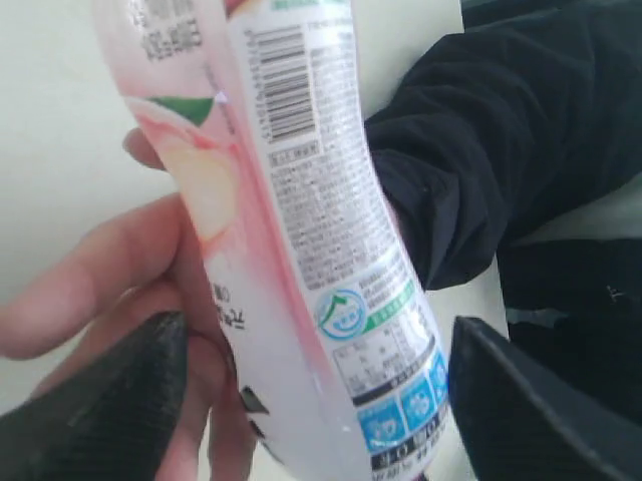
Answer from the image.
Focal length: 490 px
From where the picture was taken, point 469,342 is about 10.6 centimetres away.
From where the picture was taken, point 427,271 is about 32.1 centimetres away.
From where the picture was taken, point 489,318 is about 61.1 centimetres away.
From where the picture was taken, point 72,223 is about 24.1 centimetres away.
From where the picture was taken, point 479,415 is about 10.2 centimetres away.
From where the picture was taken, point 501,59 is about 42.7 centimetres away.
